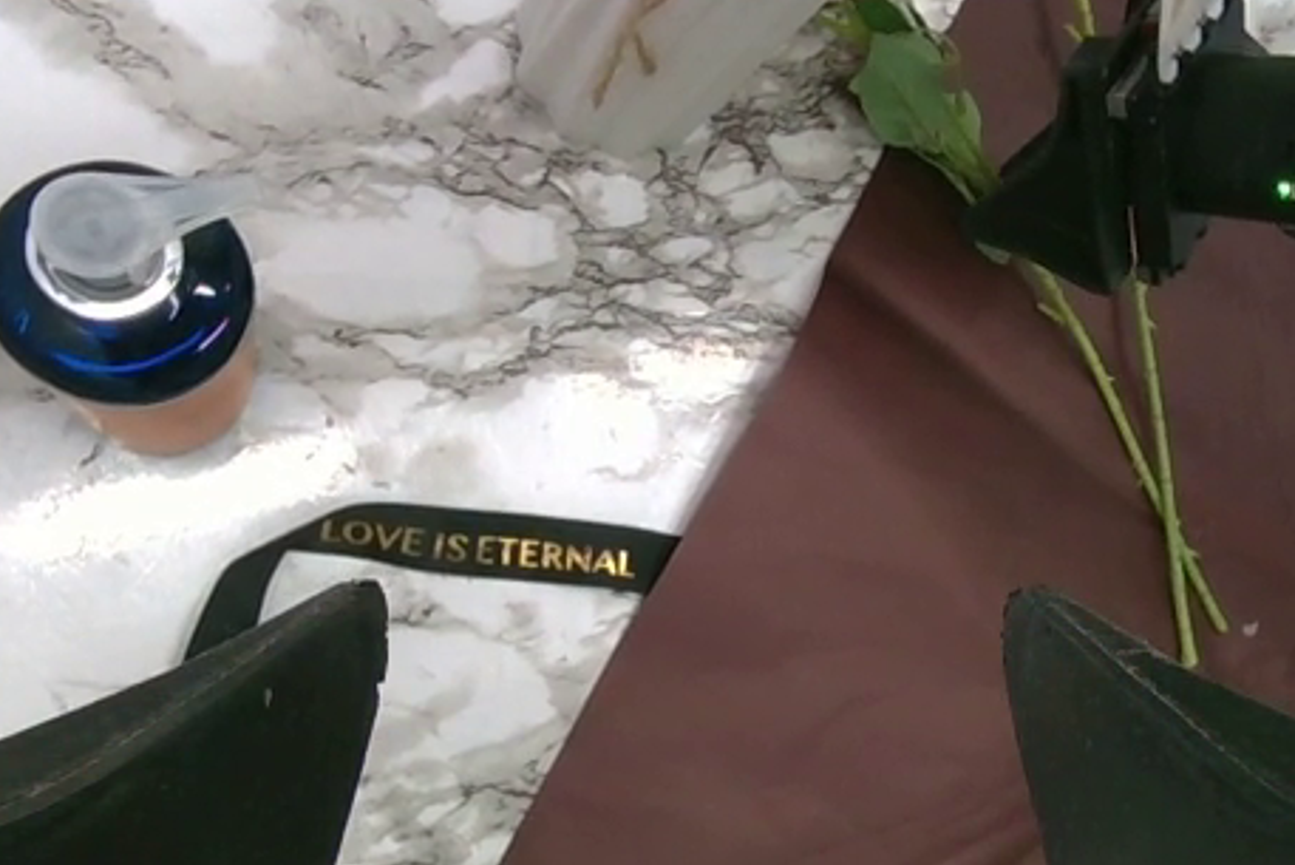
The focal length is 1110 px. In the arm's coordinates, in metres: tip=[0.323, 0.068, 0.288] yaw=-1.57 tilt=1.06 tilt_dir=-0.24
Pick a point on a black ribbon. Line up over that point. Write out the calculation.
Black ribbon: pixel (429, 540)
Spot straight below the gripper: (422, 618)
Gap right in the picture ≈ 0.001 m
Gap up in the picture ≈ 0.028 m
Picture right, in the arm's axes = (cos(yaw), sin(yaw)) = (cos(-1.57), sin(-1.57)) = (0.001, -1.000)
Picture up, in the arm's axes = (-sin(yaw), cos(yaw)) = (1.000, 0.001)
Move = gap right × picture right + gap up × picture up = 0.001 × (0.001, -1.000) + 0.028 × (1.000, 0.001) = (0.028, -0.001) m
New position = tip + move = (0.323, 0.068) + (0.028, -0.001) = (0.351, 0.067) m
Length of the move = √(0.028² + (-0.001)²) = 0.028 m
Already lined up (within 0.02 m)? 0.028 ≥ 0.02, so no
